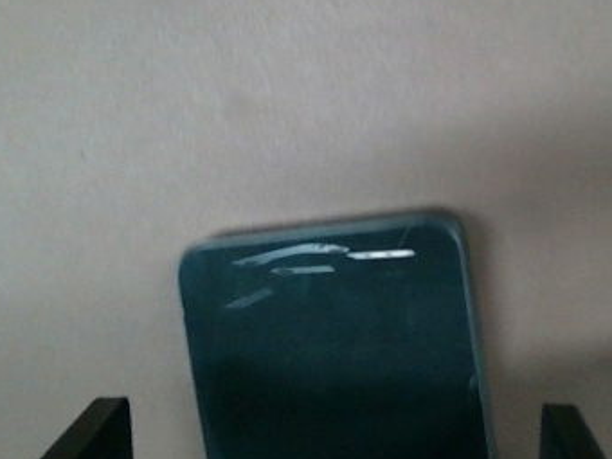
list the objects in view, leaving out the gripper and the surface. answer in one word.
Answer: phone
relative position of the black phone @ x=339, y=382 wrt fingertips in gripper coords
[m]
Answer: 0.001 to the left / 0.005 up / 0.009 forward
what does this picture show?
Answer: a dark phone with rounded corners and light reflections on its screen lies on a plain pale surface, with the dark tips of a gripper at the bottom corners.
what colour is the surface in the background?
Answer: pale pinkish grey
